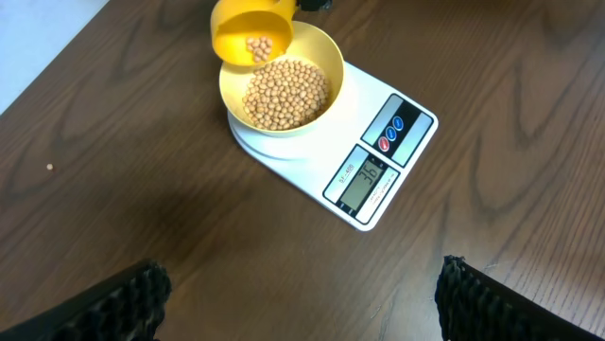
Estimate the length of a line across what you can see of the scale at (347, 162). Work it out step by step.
Actual size ≈ 15.1 cm
Opposite edges: (292, 183), (366, 73)
Size in the image = √((366 - 292)² + (183 - 73)²) = 133 px
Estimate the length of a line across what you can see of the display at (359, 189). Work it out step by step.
Actual size ≈ 5.2 cm
Opposite edges: (348, 206), (375, 165)
Size in the image = √((375 - 348)² + (206 - 165)²) = 49 px
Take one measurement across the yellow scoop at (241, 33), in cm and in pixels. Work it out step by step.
Actual size ≈ 6.5 cm
Opposite edges: (211, 33), (292, 33)
Size in the image = 292 - 211 = 81 px
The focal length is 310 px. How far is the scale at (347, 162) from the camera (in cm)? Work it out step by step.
Distance = focal length · actual size / size in the image = 310 · 15.1 / 133 = 35.2 cm
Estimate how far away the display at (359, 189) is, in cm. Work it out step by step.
Distance = focal length · actual size / size in the image = 310 · 5.2 / 49 = 32.9 cm
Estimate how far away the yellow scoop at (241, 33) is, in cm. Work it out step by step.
Distance = focal length · actual size / size in the image = 310 · 6.5 / 81 = 24.9 cm
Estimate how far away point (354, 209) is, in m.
0.31
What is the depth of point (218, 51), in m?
0.25
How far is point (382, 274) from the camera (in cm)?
30.6
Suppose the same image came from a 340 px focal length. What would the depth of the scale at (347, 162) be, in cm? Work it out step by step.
Distance = focal length · actual size / size in the image = 340 · 15.1 / 133 = 38.6 cm
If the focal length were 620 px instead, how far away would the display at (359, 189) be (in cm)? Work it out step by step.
Distance = focal length · actual size / size in the image = 620 · 5.2 / 49 = 65.8 cm
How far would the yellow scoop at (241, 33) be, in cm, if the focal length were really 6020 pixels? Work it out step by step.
Distance = focal length · actual size / size in the image = 6020 · 6.5 / 81 = 483.1 cm
